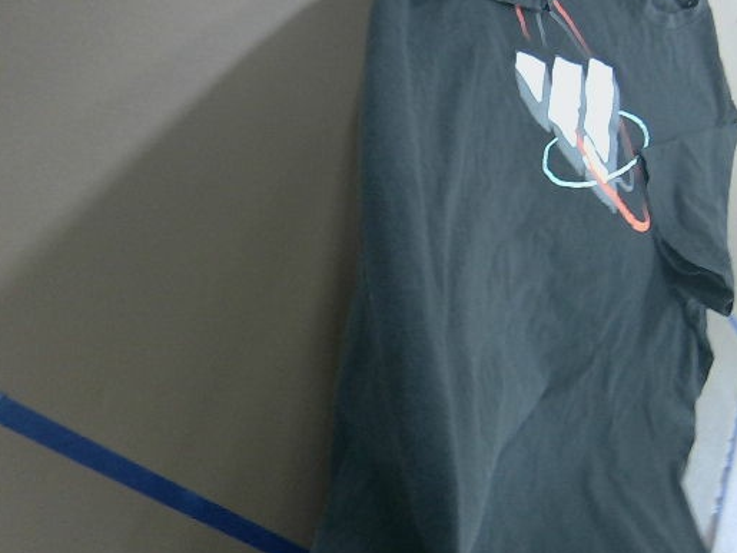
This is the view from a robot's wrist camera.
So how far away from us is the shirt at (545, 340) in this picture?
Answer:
45.9 cm
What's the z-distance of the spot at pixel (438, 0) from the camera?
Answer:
42.3 cm
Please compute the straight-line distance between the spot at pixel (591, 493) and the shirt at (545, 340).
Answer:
11.5 cm
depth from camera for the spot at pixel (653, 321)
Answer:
55.3 cm
